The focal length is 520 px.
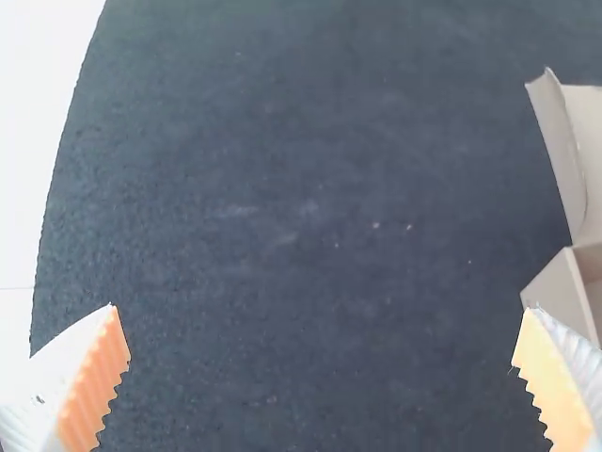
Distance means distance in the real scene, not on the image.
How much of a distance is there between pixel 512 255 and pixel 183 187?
0.900 feet

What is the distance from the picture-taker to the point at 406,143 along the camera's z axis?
0.444m

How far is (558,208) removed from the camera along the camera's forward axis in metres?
0.420

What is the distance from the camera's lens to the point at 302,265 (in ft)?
1.273

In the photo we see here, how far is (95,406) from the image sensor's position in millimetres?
104

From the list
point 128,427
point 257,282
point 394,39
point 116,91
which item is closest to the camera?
point 128,427

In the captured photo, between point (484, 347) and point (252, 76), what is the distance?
1.058 feet

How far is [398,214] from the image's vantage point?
411 mm

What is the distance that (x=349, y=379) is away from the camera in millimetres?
350

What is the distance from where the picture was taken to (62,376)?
9.7cm

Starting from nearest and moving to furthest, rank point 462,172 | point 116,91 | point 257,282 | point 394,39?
point 257,282 < point 462,172 < point 116,91 < point 394,39

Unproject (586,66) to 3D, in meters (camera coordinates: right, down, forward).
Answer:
(0.314, -0.202, 0.516)

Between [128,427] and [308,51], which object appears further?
[308,51]

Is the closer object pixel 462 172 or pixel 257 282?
pixel 257 282

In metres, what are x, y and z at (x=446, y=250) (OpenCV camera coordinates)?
(0.095, 0.011, 0.398)

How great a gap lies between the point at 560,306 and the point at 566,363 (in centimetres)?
24.4

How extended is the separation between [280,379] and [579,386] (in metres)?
0.275

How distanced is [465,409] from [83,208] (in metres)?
0.347

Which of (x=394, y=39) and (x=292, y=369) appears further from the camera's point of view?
(x=394, y=39)

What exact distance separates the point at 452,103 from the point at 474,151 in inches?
2.29

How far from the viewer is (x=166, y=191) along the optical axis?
1.356ft

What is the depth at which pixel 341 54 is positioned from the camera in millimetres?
495

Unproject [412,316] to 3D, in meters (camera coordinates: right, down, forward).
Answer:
(0.064, 0.059, 0.372)
